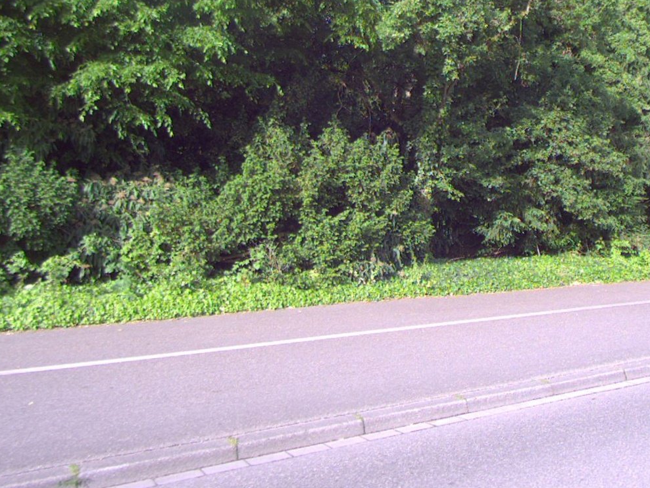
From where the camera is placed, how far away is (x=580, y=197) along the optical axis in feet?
43.6

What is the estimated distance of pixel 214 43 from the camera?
8.91 metres

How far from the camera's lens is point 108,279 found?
10.1 meters

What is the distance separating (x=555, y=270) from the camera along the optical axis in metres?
12.5

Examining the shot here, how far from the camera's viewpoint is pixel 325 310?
942 centimetres

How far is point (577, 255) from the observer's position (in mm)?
13931

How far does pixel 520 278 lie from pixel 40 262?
784 centimetres

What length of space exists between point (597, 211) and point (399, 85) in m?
5.19

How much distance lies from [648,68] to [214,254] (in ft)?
41.8

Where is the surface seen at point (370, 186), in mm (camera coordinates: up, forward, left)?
(912, 10638, -761)

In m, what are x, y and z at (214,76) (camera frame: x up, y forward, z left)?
(2.44, 9.72, 1.67)

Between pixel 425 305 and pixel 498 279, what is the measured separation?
2199mm

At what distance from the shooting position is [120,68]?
29.9 feet

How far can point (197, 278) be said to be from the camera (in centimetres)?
1014

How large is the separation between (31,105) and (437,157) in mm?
7415

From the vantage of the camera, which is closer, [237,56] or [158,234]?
[158,234]

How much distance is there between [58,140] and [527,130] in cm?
888

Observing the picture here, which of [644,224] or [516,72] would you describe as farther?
[644,224]

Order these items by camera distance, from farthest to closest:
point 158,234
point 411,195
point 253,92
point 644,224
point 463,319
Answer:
point 644,224
point 411,195
point 253,92
point 158,234
point 463,319

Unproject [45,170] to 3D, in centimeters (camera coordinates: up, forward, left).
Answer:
(116, 1077, 460)

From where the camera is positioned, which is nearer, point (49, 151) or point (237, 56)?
point (49, 151)

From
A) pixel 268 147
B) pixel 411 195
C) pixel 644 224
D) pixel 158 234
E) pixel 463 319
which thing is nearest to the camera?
pixel 463 319

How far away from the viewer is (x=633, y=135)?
571 inches
